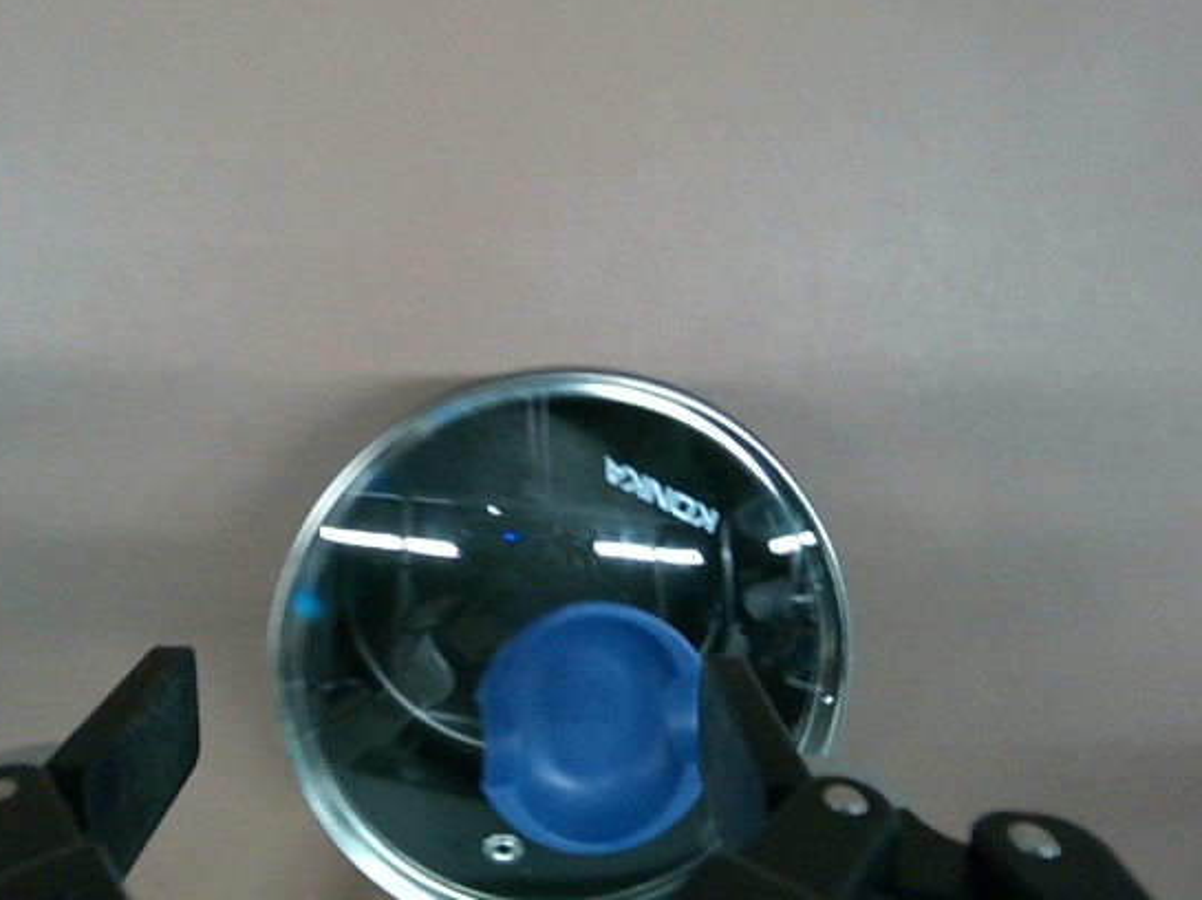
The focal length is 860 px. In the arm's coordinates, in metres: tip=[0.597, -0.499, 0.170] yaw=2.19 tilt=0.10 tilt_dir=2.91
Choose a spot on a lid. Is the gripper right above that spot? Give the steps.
Lid: pixel (453, 570)
Where the gripper would land: (446, 567)
Gap right in the image: about 0.002 m
Gap up in the image: about -0.001 m
Image right, in the arm's axes = (cos(yaw), sin(yaw)) = (cos(2.19), sin(2.19)) = (-0.580, 0.814)
Image up, in the arm's axes = (-sin(yaw), cos(yaw)) = (-0.814, -0.580)
Move = gap right * image right + gap up * image up = 0.002 * (-0.580, 0.814) + (-0.001) * (-0.814, -0.580) = (0.000, 0.002) m
Goal = tip + move = (0.597, -0.499) + (0.000, 0.002) = (0.597, -0.497) m
Length of the move = sqrt(0.000^2 + 0.002^2) = 0.002 m
Lined up (within 0.02 m)? 0.002 < 0.02, so yes
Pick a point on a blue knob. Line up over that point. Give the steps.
Blue knob: pixel (594, 729)
Where the gripper would land: (446, 567)
Gap right in the image: about 0.034 m
Gap up in the image: about -0.024 m
Image right, in the arm's axes = (cos(yaw), sin(yaw)) = (cos(2.19), sin(2.19)) = (-0.580, 0.814)
Image up, in the arm's axes = (-sin(yaw), cos(yaw)) = (-0.814, -0.580)
Move = gap right * image right + gap up * image up = 0.034 * (-0.580, 0.814) + (-0.024) * (-0.814, -0.580) = (0.000, 0.042) m
Goal = tip + move = (0.597, -0.499) + (0.000, 0.042) = (0.597, -0.457) m
Length of the move = sqrt(0.000^2 + 0.042^2) = 0.042 m
Lined up already (within 0.02 m)? 0.042 >= 0.02, so no
